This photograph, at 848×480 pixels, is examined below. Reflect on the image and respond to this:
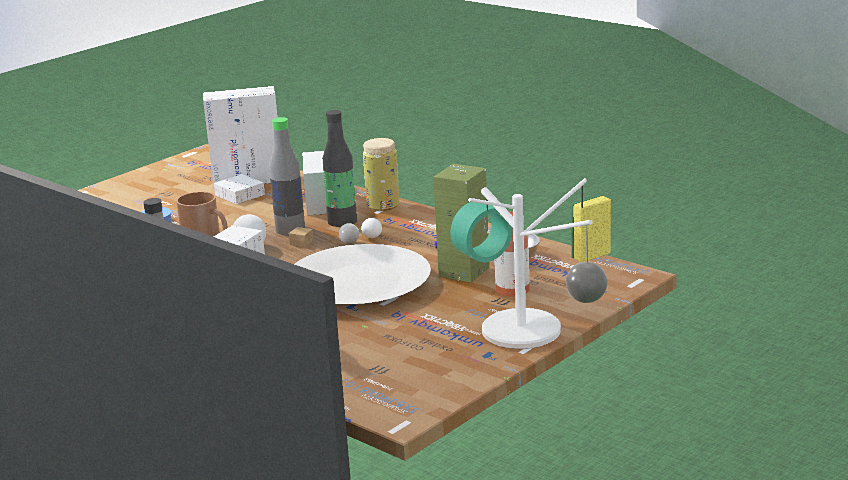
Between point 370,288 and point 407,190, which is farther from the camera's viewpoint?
point 407,190

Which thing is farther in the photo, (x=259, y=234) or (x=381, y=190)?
(x=381, y=190)

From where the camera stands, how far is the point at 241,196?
2949 millimetres

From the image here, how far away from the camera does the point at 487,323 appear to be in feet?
7.656

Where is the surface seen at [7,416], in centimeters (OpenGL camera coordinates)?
(-75.9, -32.2, -254.4)

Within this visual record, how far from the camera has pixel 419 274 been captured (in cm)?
252.4

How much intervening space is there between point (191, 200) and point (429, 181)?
2743mm

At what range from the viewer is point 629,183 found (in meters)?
5.297

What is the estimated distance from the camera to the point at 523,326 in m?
2.316

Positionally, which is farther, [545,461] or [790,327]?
[790,327]

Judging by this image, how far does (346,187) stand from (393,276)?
0.967ft

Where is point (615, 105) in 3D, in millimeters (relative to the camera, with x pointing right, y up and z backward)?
(849, 597, -6193)

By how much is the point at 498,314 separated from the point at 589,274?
29.2 cm

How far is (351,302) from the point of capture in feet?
7.966

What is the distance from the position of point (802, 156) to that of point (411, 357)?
357.6 centimetres

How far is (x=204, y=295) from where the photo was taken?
198.7 cm

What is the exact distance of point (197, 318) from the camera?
2019 mm
